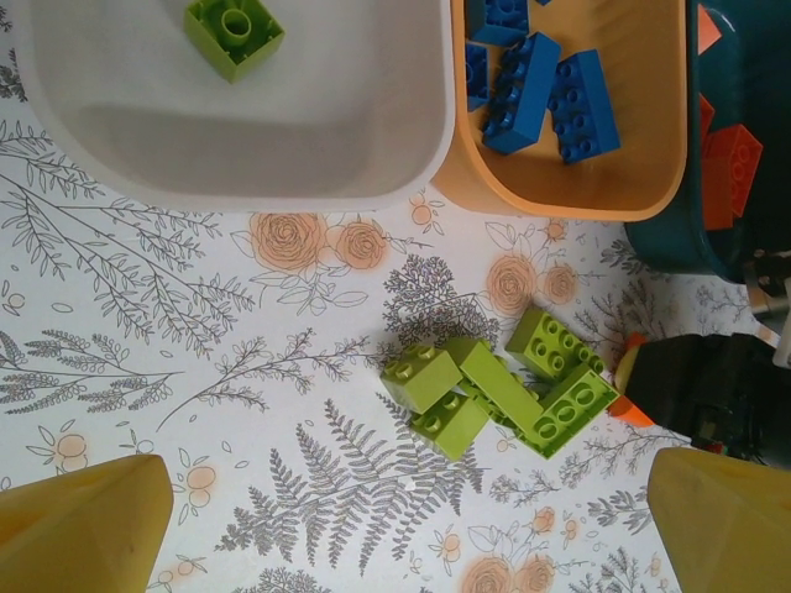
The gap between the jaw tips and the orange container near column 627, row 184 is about 11.0 inches.
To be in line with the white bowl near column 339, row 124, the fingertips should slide 1.4 inches left.
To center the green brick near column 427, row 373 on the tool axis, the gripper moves 0.5 inches right and 2.9 inches down.
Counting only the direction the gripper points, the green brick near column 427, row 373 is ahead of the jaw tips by 5.5 inches.
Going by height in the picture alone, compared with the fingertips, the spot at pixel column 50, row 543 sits lower.
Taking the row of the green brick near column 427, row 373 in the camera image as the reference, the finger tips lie below it.
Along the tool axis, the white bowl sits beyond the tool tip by 8.1 inches.
